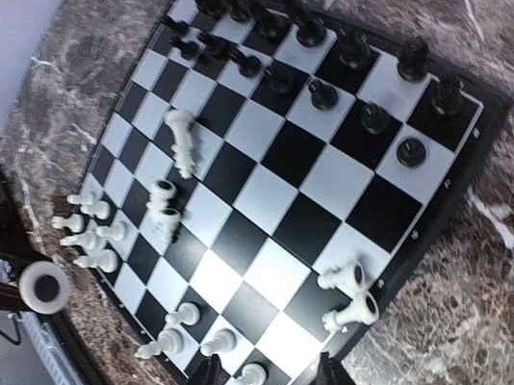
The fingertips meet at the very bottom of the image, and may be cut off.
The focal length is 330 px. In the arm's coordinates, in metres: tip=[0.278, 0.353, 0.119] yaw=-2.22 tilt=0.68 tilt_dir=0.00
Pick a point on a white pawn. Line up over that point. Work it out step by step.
White pawn: pixel (75, 223)
Spot straight below the gripper: (336, 314)
Error right in the picture ≈ -0.246 m
Error up in the picture ≈ 0.049 m
Picture right, in the arm's axes = (cos(yaw), sin(yaw)) = (cos(-2.22), sin(-2.22)) = (-0.605, -0.797)
Picture up, in the arm's axes = (-sin(yaw), cos(yaw)) = (0.797, -0.605)
Move = error right * picture right + error up * picture up = -0.246 * (-0.605, -0.797) + 0.049 * (0.797, -0.605) = (0.188, 0.166) m
New position = tip + move = (0.278, 0.353) + (0.188, 0.166) = (0.466, 0.519) m
Distance to move = sqrt(0.188^2 + 0.166^2) = 0.251 m
Lined up before moving (within 0.02 m)? 0.251 >= 0.02, so no
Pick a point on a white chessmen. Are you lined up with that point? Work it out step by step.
White chessmen: pixel (222, 342)
Spot straight below the gripper: (336, 314)
Error right in the picture ≈ -0.074 m
Error up in the picture ≈ -0.028 m
Picture right, in the arm's axes = (cos(yaw), sin(yaw)) = (cos(-2.22), sin(-2.22)) = (-0.605, -0.797)
Picture up, in the arm's axes = (-sin(yaw), cos(yaw)) = (0.797, -0.605)
Move = error right * picture right + error up * picture up = -0.074 * (-0.605, -0.797) + (-0.028) * (0.797, -0.605) = (0.022, 0.076) m
New position = tip + move = (0.278, 0.353) + (0.022, 0.076) = (0.300, 0.429) m
Distance to move = sqrt(0.022^2 + 0.076^2) = 0.079 m
Lined up (within 0.02 m)? 0.079 >= 0.02, so no
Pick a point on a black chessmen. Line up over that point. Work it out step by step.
Black chessmen: pixel (312, 32)
Spot straight below the gripper: (336, 314)
Error right in the picture ≈ -0.008 m
Error up in the picture ≈ 0.161 m
Picture right, in the arm's axes = (cos(yaw), sin(yaw)) = (cos(-2.22), sin(-2.22)) = (-0.605, -0.797)
Picture up, in the arm's axes = (-sin(yaw), cos(yaw)) = (0.797, -0.605)
Move = error right * picture right + error up * picture up = -0.008 * (-0.605, -0.797) + 0.161 * (0.797, -0.605) = (0.133, -0.091) m
New position = tip + move = (0.278, 0.353) + (0.133, -0.091) = (0.411, 0.262) m
Distance to move = sqrt(0.133^2 + (-0.091)^2) = 0.161 m
Lined up before moving (within 0.02 m)? 0.161 >= 0.02, so no
